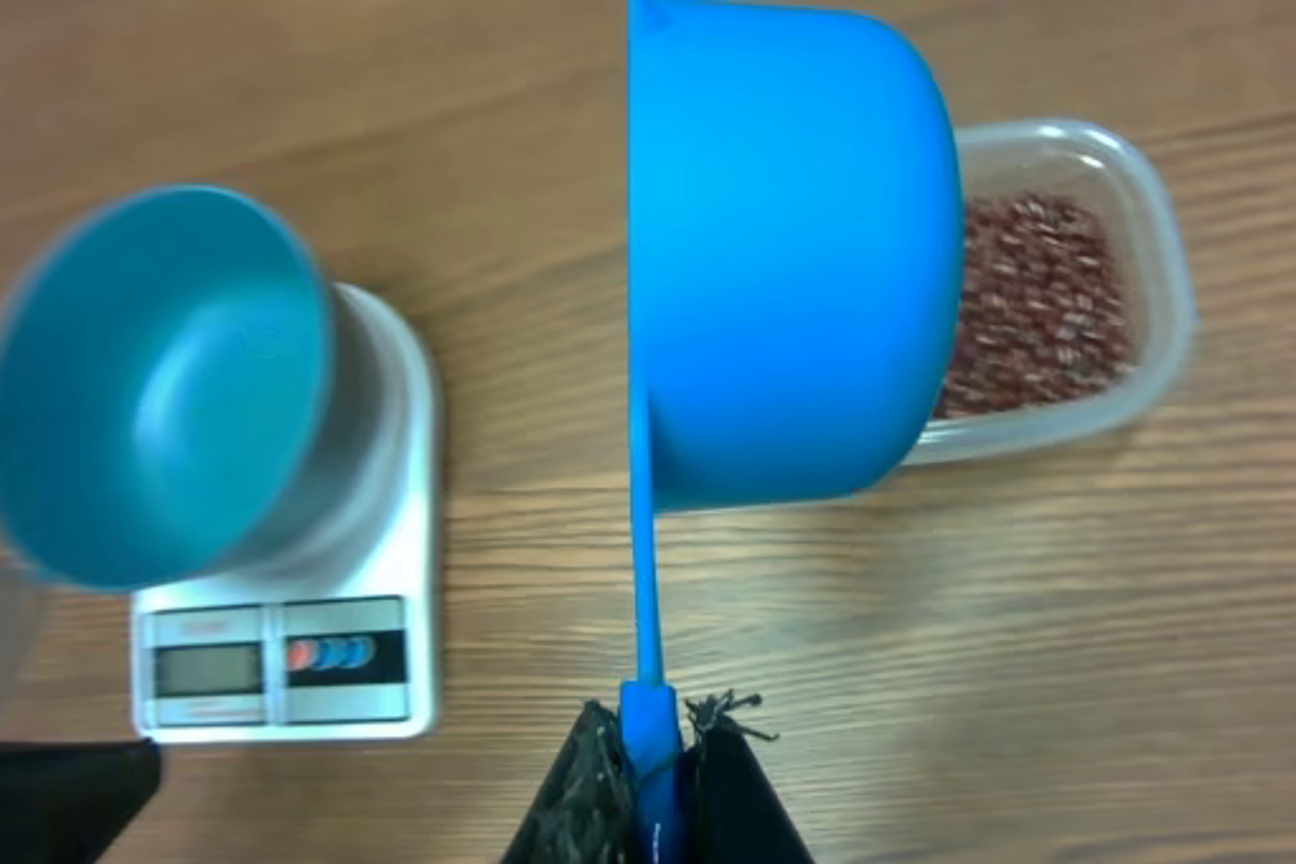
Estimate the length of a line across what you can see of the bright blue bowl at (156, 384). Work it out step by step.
Actual size ≈ 16.8 cm
Opposite edges: (74, 583), (235, 193)
Size in the image = sqrt((235 - 74)^2 + (583 - 193)^2) = 422 px
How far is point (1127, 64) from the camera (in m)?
0.37
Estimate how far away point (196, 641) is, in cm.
38.9
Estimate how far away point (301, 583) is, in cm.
38.0
